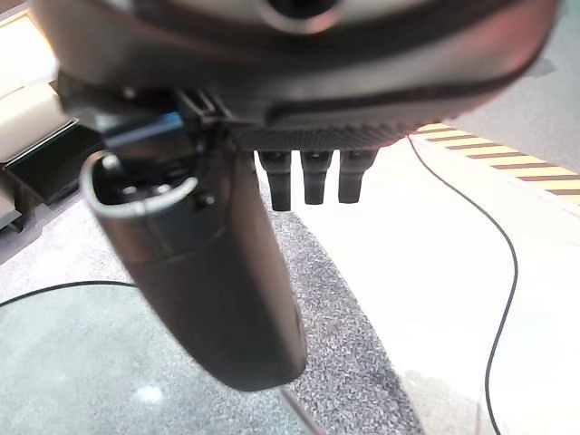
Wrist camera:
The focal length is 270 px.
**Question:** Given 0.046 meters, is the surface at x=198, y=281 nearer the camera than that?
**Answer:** no

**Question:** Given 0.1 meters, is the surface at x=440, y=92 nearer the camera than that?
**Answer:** yes

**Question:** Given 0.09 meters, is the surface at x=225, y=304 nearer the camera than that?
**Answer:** yes

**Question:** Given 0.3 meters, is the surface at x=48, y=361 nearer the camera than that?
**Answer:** no

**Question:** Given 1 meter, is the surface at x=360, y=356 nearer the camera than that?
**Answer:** yes

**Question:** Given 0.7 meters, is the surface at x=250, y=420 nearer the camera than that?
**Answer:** yes

